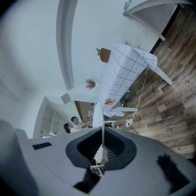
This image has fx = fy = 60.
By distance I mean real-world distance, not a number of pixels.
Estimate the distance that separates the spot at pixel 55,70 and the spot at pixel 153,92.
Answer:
Roughly 5.5 ft.
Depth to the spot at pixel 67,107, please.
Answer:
Close to 8.0 ft.
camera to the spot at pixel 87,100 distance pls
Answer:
I'd estimate 5.5 ft.
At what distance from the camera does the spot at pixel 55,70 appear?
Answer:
Roughly 2.8 ft from the viewpoint.
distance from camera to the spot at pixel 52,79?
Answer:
Depth: 3.3 ft.
